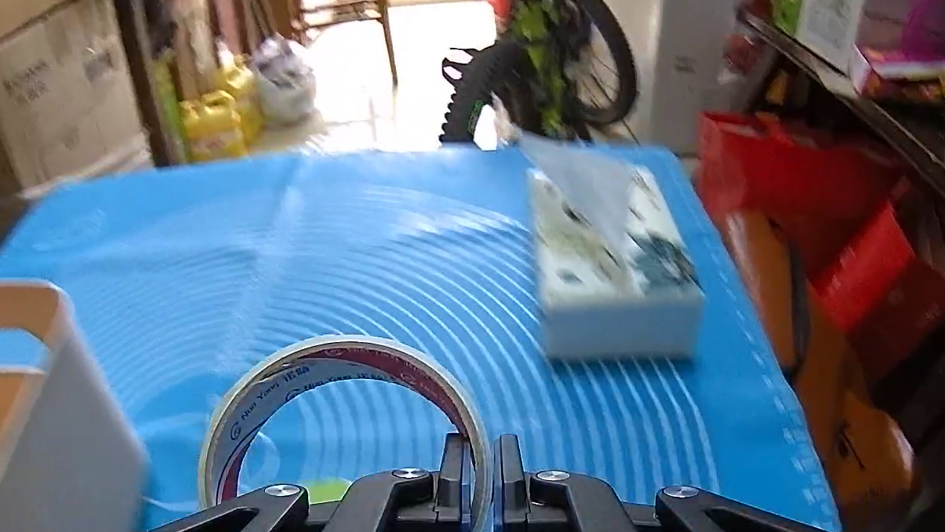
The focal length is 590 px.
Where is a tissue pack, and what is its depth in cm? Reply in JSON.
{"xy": [631, 297], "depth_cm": 30.0}
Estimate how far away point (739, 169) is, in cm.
87.3
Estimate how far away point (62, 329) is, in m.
0.199
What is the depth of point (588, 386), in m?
0.320
